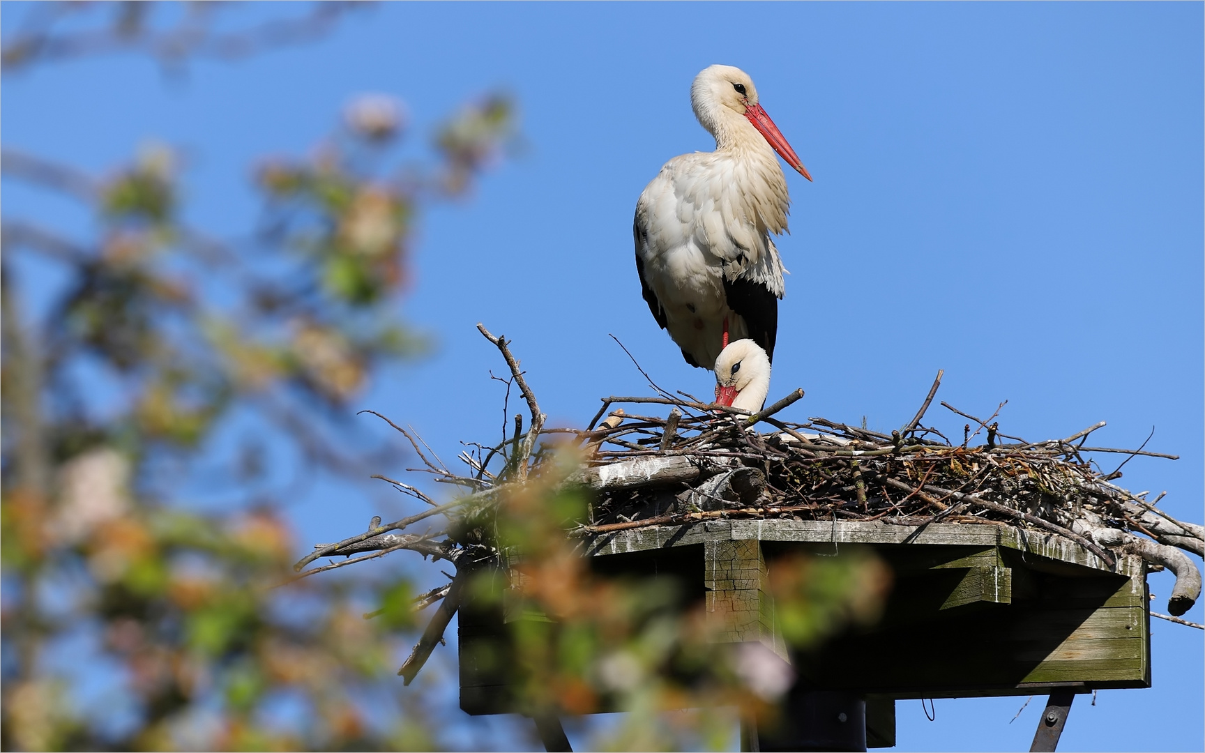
Depth reading at pixel (95, 526)? Roughly is fine. around 2.4 meters
Give the depth of the wooden platform seen at (922, 625) relative to the camera. Roughly is fine. around 4.3 meters
Is the distance from the camera to the dry stick seen at (1016, 514) smaller than the distance from the camera to pixel (700, 207)? Reply YES or NO. YES
Camera distance of pixel (705, 177)? Roughly is fine. around 5.8 meters
Can you tell how far pixel (183, 423) is from the camera? Roughly is fine. around 2.4 meters
Distance of the wooden platform seen at (922, 625) relative to the dry stick seen at (1016, 514)? Roughly is fine. around 0.3 meters
What's the length of the vector from pixel (705, 177) to pixel (95, 526)? Roughly is fine. around 3.5 meters
how far apart pixel (700, 207) and pixel (183, 423)
Roughly is fine. around 3.4 meters
